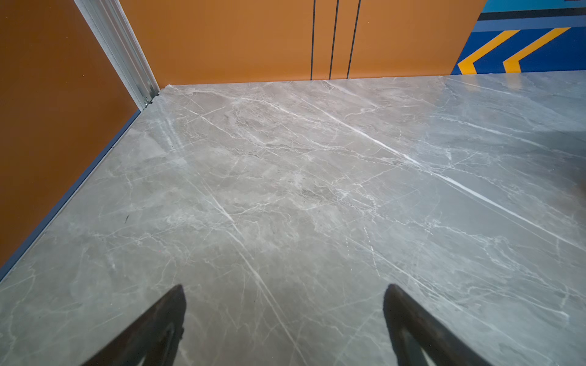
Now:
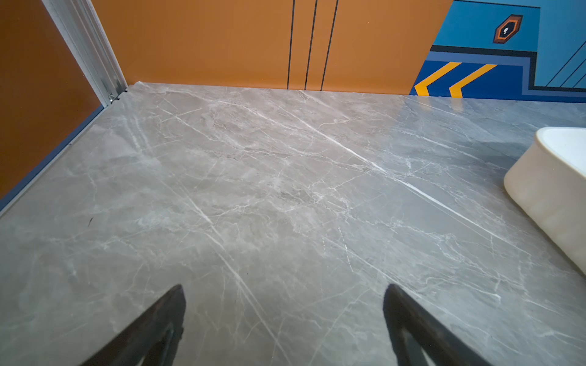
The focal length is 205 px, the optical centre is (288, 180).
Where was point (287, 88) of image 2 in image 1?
[310, 79]
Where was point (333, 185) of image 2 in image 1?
[358, 181]
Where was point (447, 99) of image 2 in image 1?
[500, 76]
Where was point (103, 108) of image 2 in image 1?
[139, 112]
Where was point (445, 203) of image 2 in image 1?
[495, 199]
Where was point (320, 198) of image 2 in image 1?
[343, 195]
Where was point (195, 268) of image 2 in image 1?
[217, 265]
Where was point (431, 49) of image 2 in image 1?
[480, 18]
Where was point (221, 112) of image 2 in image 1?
[244, 109]
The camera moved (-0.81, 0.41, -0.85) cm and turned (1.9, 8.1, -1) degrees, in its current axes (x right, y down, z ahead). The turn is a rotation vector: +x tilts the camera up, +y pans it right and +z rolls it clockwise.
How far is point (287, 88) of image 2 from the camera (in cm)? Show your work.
In image 1: (310, 79)
Lens distortion: small, but non-square pixels can throw off triangulation
Depth ~ 43.2 cm
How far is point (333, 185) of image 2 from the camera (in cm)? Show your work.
In image 1: (358, 181)
Lens distortion: small
With the camera's turn undone = (358, 181) rotated by (-1.9, -8.1, 1) degrees = (327, 189)
Disparity in x = 327 - 333 = -6 px, too small to triangulate
Depth ~ 24.5 cm
